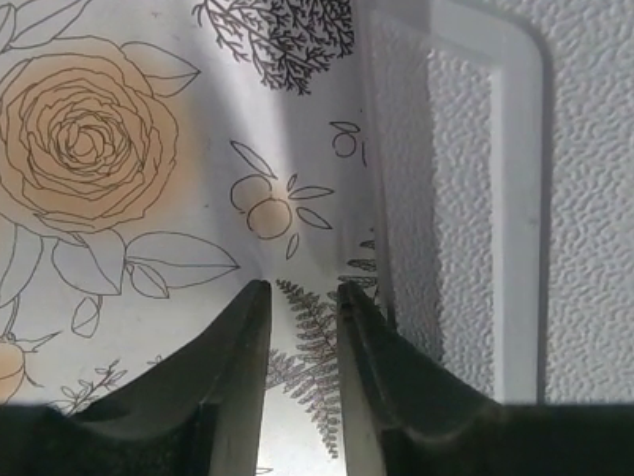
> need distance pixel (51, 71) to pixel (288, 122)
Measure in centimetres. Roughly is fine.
5
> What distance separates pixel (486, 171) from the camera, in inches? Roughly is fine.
6
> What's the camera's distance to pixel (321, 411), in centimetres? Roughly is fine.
17
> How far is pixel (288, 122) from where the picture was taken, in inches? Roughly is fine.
5
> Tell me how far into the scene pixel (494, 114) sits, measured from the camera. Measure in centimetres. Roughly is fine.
14
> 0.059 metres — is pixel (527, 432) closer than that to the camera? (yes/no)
yes
